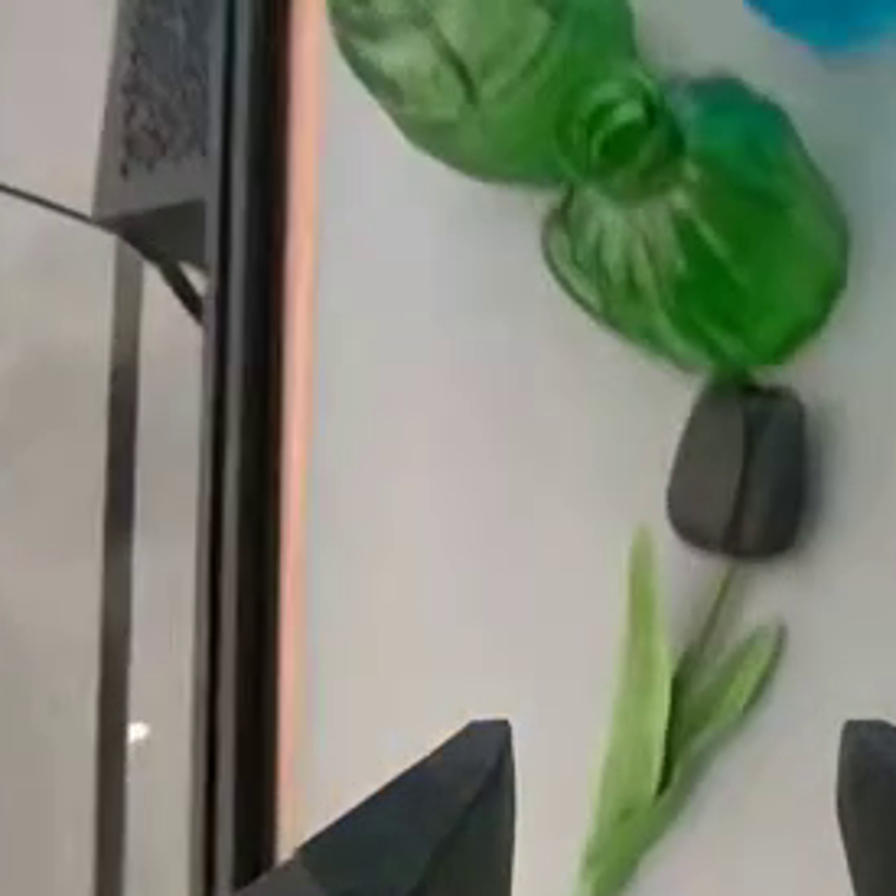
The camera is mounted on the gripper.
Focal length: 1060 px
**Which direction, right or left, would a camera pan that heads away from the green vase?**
left

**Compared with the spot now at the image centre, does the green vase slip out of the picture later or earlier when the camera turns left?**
earlier

